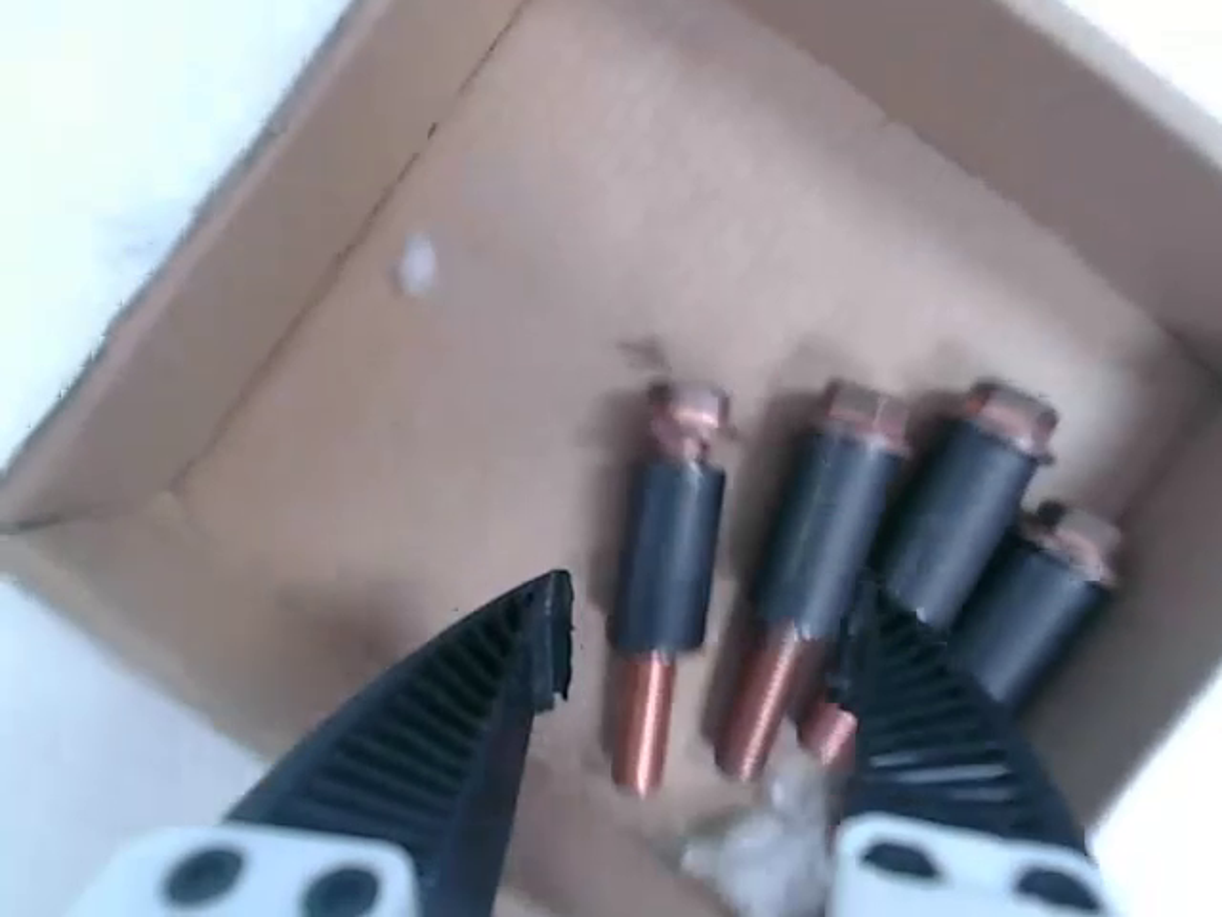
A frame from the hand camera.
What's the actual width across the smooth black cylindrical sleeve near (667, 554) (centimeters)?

The smooth black cylindrical sleeve near (667, 554): about 1.8 centimeters.

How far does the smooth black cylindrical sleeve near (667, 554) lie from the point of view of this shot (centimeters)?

16.3 centimeters or so.

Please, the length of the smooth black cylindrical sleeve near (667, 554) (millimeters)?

I'd put the smooth black cylindrical sleeve near (667, 554) at 36 millimeters.

